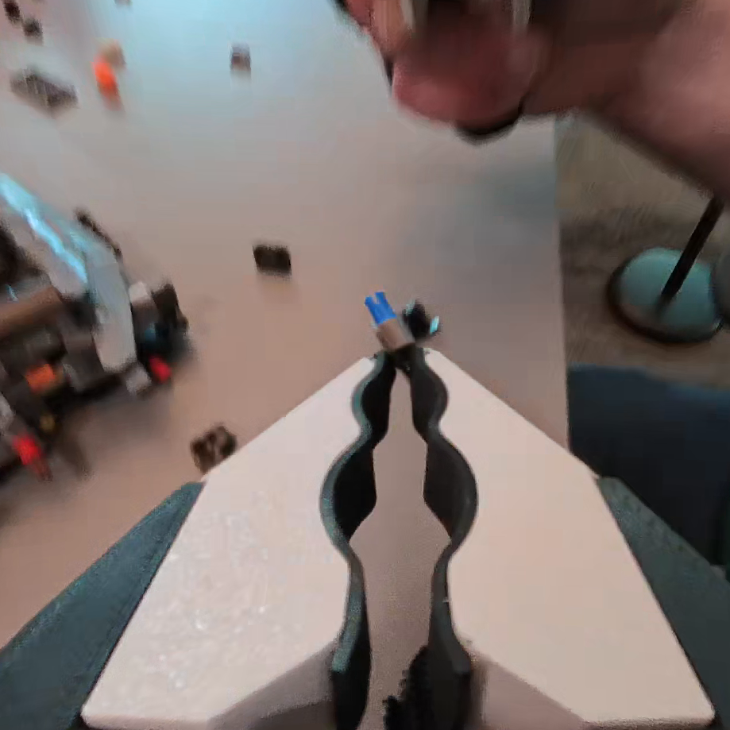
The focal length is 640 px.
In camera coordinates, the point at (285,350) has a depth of 249 millimetres.
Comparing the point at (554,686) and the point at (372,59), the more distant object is the point at (372,59).
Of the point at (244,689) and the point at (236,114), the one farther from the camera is the point at (236,114).
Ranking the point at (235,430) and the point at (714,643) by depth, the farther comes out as the point at (235,430).
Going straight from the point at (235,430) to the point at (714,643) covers 183 millimetres.
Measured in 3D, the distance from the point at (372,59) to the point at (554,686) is 359 millimetres.
